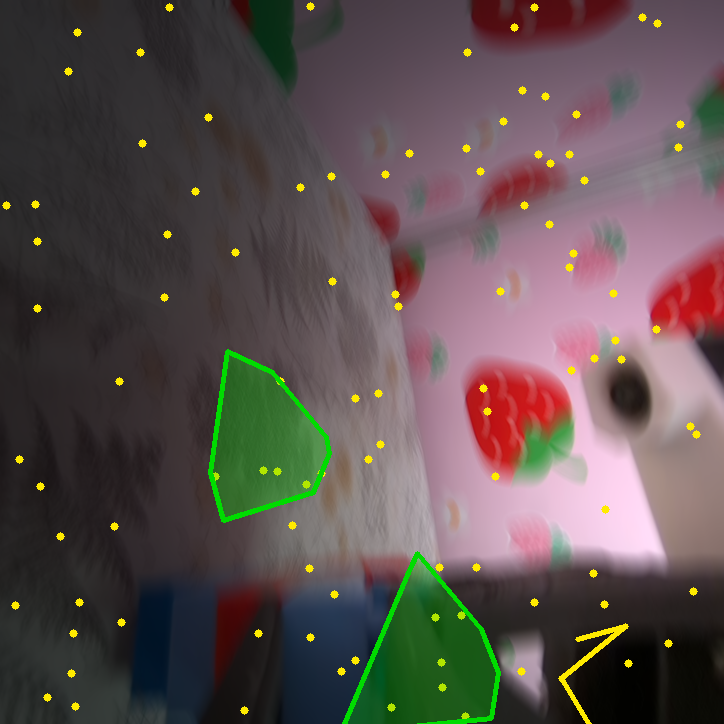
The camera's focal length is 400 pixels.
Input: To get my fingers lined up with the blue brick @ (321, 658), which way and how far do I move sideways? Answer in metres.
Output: left by 0.004 meters
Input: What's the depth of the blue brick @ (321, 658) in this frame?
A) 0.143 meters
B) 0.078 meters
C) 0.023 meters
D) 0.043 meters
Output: B
